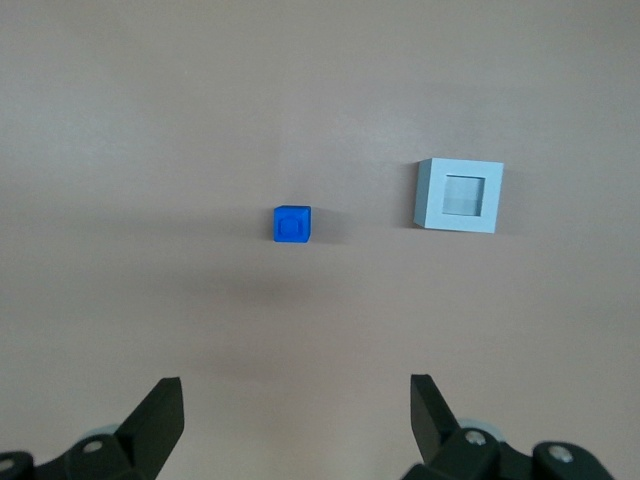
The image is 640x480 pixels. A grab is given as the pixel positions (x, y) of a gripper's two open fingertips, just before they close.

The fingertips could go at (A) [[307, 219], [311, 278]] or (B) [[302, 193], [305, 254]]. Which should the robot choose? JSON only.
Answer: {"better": "B", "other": "finger_hits_object"}

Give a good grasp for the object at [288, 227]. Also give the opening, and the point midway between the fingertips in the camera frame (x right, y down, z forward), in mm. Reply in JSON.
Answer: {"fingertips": [[270, 224], [316, 224]], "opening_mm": 65, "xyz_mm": [-44, -23, 538]}

